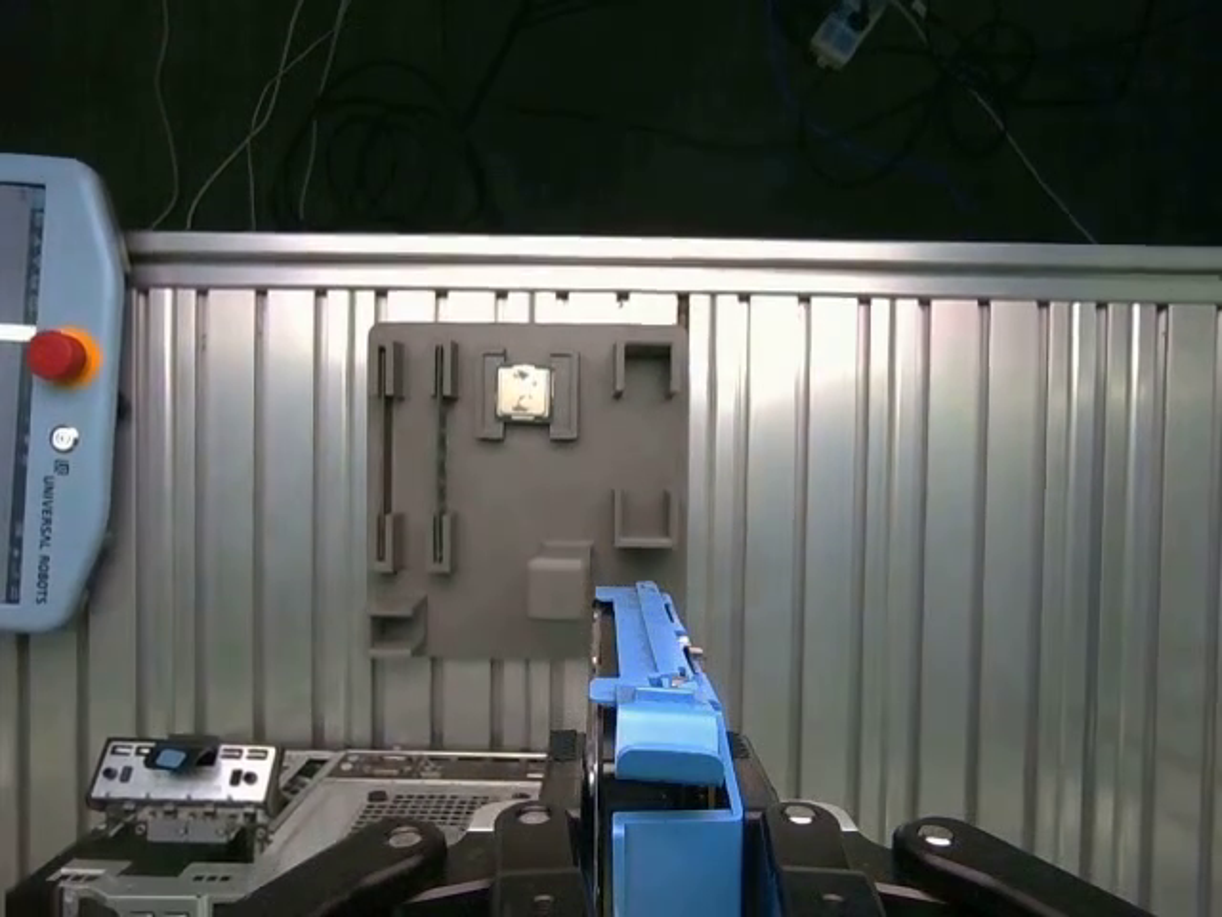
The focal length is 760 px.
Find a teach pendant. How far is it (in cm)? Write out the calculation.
Location: (60, 478)
Edges: (63, 159), (63, 625)
Apparent span = 625 - 159 = 466 px
Actual span ≈ 28.8 cm
Distance = focal length × actual span / apparent span = 760 × 28.8 / 466 = 47.0 cm
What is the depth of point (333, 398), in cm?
49.5
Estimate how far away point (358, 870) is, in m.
0.096
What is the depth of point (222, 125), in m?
1.323
